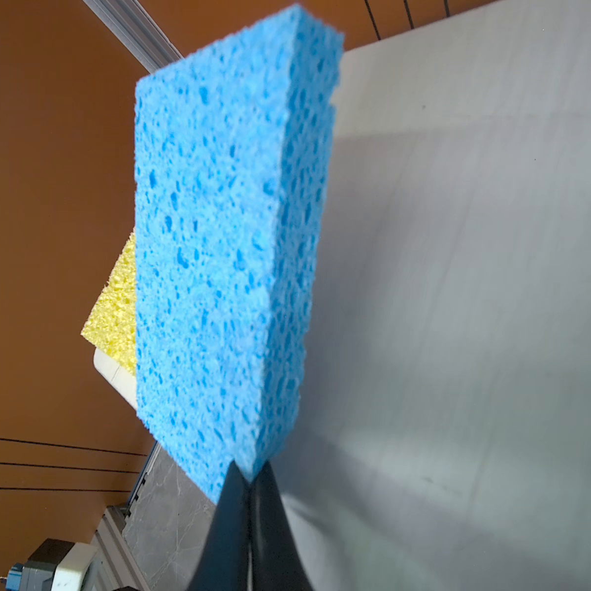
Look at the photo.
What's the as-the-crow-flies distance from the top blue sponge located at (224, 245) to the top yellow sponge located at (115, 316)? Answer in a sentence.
The top blue sponge located at (224, 245) and the top yellow sponge located at (115, 316) are 0.119 m apart.
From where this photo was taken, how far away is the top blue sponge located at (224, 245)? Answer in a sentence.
The estimated depth of the top blue sponge located at (224, 245) from the camera is 0.081 m.
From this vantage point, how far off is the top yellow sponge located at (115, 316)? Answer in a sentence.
The distance between the lens and the top yellow sponge located at (115, 316) is 0.178 m.
